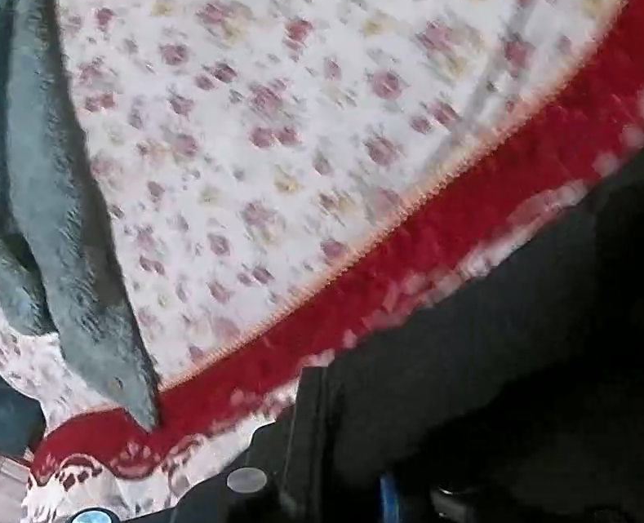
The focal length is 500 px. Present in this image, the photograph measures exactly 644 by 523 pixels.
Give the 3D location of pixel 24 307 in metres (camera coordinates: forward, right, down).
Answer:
(0.668, -0.457, 0.072)

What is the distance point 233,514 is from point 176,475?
0.613 metres

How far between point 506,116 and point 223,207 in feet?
1.014

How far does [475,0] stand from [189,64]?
0.975ft

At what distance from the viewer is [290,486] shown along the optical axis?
0.084 meters

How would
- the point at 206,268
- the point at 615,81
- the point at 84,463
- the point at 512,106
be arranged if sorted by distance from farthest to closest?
the point at 84,463, the point at 206,268, the point at 512,106, the point at 615,81

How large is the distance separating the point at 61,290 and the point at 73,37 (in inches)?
13.43

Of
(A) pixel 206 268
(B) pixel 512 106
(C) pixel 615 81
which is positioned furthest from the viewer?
(A) pixel 206 268

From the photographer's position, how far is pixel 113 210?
624mm

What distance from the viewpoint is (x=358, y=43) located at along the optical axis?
0.422 m

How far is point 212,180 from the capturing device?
534mm

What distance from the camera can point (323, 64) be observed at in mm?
445

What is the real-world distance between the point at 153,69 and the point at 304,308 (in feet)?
1.022

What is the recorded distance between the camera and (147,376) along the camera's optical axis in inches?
26.48

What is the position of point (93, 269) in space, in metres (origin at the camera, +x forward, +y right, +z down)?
(0.640, -0.315, 0.013)

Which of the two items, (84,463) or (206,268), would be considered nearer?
(206,268)

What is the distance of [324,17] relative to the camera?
1.411 feet

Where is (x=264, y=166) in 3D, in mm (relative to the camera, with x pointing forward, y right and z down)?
(501, -59, -97)

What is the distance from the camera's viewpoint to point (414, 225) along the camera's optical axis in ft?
1.464

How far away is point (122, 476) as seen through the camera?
71.4cm

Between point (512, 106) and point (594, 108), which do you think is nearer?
point (594, 108)

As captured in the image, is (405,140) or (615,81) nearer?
(615,81)

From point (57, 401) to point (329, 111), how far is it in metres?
0.841
